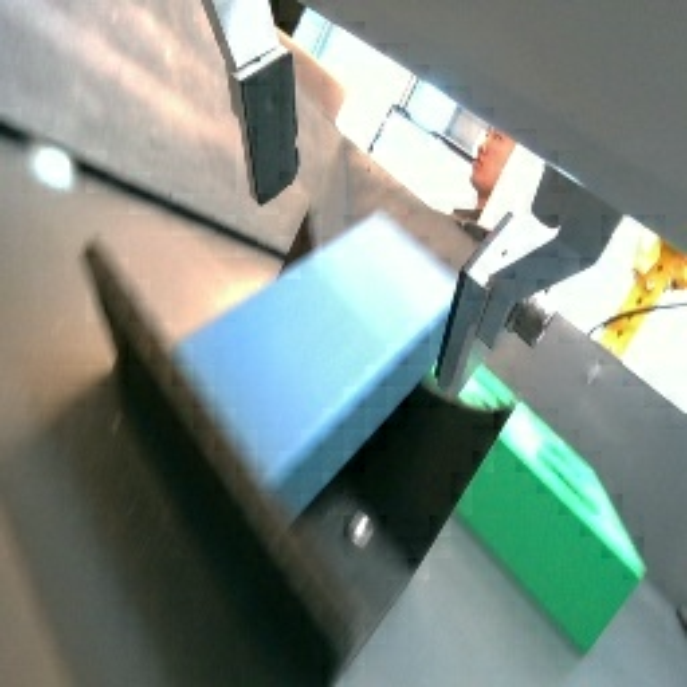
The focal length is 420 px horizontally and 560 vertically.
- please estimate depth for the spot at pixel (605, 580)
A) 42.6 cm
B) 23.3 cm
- B
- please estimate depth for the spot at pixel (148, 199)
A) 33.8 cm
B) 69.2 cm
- A
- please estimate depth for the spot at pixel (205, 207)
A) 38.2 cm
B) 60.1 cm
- A
